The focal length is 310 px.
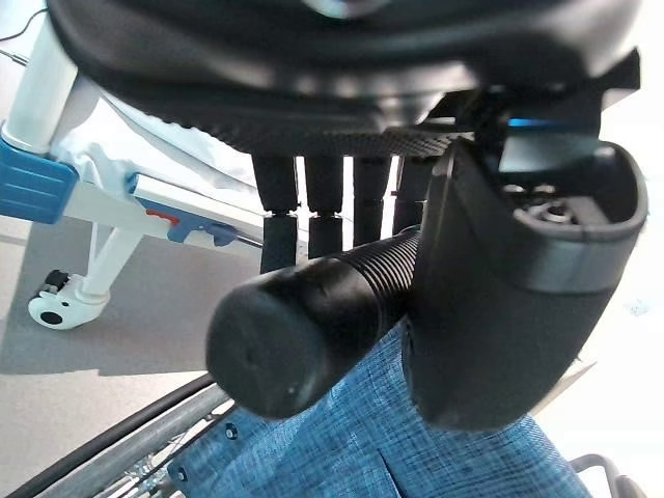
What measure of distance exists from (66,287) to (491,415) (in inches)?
24.94

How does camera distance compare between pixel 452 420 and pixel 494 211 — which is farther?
pixel 452 420

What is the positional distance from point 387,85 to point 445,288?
0.040 meters

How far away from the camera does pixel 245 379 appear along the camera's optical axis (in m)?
0.068

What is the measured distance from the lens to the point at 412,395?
0.083m

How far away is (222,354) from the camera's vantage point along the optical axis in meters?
0.069

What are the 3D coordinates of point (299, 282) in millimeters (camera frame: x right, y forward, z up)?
(-11, 73, -5)

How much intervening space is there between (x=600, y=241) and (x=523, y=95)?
0.082ft

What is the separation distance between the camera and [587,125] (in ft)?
0.173

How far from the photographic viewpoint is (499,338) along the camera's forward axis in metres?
0.060

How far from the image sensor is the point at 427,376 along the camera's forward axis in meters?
0.077

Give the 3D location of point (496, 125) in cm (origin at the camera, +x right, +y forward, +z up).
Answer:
(2.4, 5.0, 2.2)

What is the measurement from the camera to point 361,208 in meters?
0.137

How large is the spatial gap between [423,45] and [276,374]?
6.2 centimetres

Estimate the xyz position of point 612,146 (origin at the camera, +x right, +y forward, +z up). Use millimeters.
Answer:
(51, 60, 22)

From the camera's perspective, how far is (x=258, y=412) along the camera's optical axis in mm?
67

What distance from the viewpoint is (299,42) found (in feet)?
0.149

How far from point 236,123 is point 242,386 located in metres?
0.054

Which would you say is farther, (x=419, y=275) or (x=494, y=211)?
(x=419, y=275)

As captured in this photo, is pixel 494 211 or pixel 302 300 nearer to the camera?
pixel 494 211

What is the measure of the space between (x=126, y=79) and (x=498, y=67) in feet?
0.192
